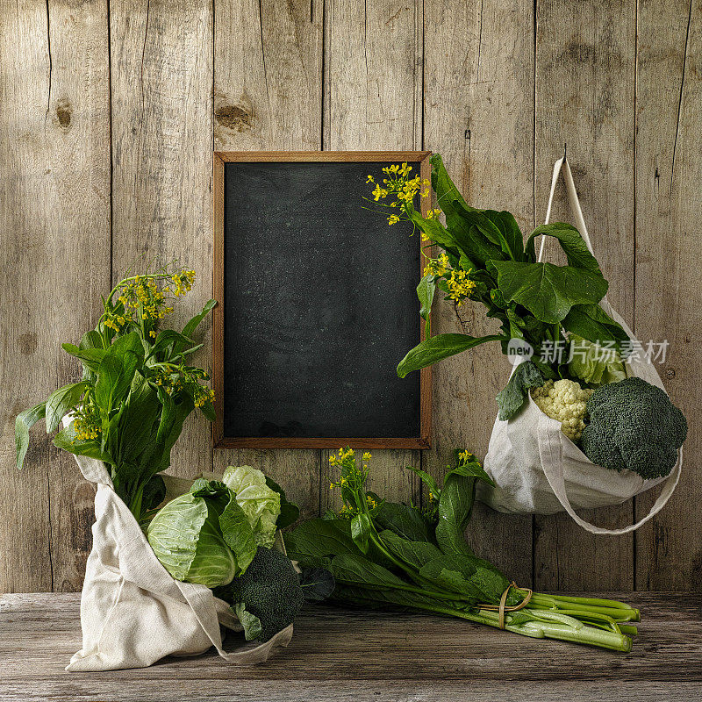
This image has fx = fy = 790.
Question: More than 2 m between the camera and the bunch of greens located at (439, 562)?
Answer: No

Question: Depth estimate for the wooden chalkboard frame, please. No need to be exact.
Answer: About 1.3 m

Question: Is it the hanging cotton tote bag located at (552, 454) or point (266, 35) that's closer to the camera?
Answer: The hanging cotton tote bag located at (552, 454)

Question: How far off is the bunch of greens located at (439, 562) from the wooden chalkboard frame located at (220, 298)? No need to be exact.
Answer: About 0.5 m

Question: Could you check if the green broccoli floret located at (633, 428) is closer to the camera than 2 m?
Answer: Yes

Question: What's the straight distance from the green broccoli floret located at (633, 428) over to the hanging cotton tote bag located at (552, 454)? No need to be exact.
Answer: About 0.1 m

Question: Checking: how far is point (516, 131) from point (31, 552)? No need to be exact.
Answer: About 1.0 m

